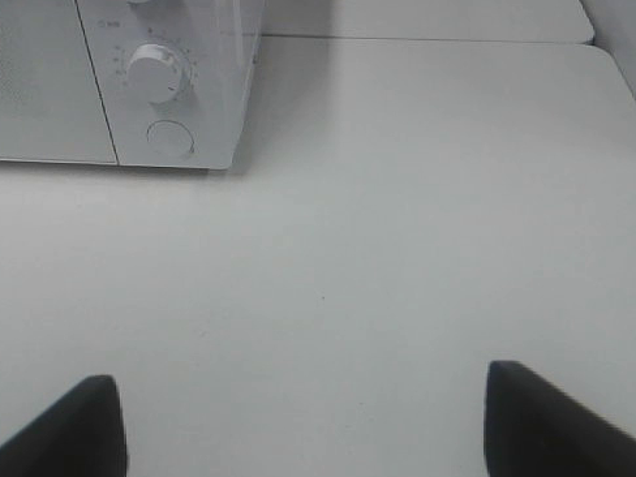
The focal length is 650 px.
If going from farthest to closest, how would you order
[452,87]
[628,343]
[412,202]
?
[452,87]
[412,202]
[628,343]

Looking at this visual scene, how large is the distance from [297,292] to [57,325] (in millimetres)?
160

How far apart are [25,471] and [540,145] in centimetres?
54.6

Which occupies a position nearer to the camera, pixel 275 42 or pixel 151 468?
pixel 151 468

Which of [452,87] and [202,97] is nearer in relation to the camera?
[202,97]

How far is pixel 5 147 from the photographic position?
50.8 cm

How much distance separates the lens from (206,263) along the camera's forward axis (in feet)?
1.521

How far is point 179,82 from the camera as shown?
44.6cm

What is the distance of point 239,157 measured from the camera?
548 mm

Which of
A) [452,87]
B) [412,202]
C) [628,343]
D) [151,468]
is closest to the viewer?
[151,468]

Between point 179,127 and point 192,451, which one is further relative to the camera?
point 179,127

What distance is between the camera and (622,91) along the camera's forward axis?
2.065ft

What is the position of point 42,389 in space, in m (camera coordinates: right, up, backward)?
(-0.167, -0.091, -0.392)

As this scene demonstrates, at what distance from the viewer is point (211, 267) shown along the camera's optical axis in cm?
46.1

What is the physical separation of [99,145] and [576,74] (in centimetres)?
45.1

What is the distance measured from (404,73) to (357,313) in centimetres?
29.9

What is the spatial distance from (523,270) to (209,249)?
225 mm

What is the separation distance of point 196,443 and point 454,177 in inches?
11.64

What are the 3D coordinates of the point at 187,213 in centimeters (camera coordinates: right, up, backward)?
(-10.1, 2.0, -50.1)

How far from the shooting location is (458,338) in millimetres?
427

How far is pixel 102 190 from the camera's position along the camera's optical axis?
516mm

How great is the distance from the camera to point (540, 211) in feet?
1.676

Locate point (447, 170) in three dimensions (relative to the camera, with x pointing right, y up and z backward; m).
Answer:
(0.107, 0.056, -0.542)
